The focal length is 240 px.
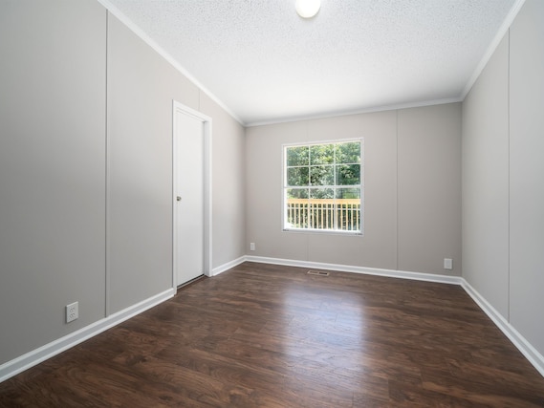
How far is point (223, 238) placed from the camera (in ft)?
12.6

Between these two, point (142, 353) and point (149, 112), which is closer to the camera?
point (142, 353)

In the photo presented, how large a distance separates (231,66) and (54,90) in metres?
1.71

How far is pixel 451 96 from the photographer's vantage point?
11.0 feet

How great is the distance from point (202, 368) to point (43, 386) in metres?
0.89

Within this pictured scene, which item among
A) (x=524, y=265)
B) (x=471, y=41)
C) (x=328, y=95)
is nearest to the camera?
(x=524, y=265)

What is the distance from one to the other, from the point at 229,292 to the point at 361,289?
5.37 ft

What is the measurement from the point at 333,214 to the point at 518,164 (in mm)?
2375

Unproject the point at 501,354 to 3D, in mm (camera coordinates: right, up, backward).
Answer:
(1613, -1065, -1766)

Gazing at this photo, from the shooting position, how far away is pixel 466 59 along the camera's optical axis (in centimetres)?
259

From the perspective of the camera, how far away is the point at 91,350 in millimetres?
1732

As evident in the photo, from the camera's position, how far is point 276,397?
1.34 metres

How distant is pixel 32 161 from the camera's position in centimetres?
154

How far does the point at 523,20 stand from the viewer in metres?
1.83

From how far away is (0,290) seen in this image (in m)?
1.40

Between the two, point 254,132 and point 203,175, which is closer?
point 203,175

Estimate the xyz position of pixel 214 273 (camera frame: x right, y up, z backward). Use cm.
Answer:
(-85, -103, -358)

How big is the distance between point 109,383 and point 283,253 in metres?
3.08

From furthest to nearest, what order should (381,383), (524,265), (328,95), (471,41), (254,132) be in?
(254,132) → (328,95) → (471,41) → (524,265) → (381,383)

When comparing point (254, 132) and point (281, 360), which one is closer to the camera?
point (281, 360)

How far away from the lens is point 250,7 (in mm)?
1927

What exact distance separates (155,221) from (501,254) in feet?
10.7

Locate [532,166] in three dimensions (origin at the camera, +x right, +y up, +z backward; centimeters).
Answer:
(178, 26, -173)
